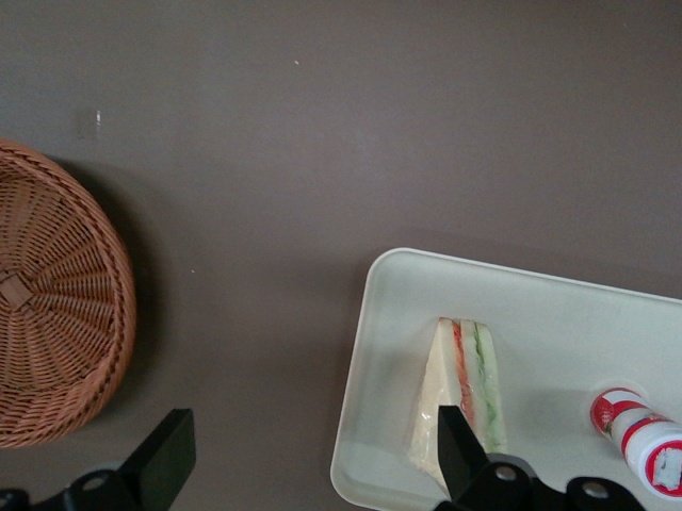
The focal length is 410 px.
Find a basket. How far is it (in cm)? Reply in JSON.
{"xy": [67, 290], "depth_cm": 41.2}
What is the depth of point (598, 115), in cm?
35.6
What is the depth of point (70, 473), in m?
0.454
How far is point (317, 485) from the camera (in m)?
0.427
